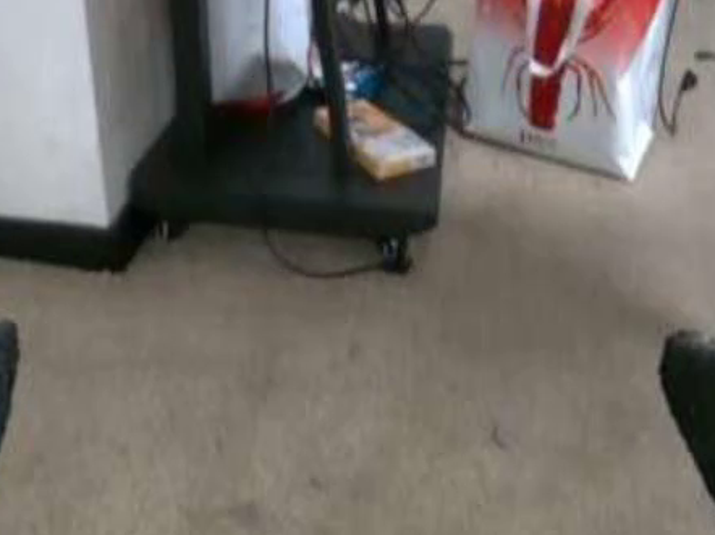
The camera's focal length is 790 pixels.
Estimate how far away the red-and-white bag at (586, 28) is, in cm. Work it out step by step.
Real span ≈ 27.2 cm
Opposite edges: (478, 11), (663, 41)
Span in pixels = sqrt((663 - 478)^2 + (41 - 11)^2) = 187 px
Depth = focal length * real span / span in pixels = 790 * 27.2 / 187 = 114.9 cm
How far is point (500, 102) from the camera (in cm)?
125.6
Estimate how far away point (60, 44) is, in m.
0.929
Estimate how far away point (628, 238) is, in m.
1.070
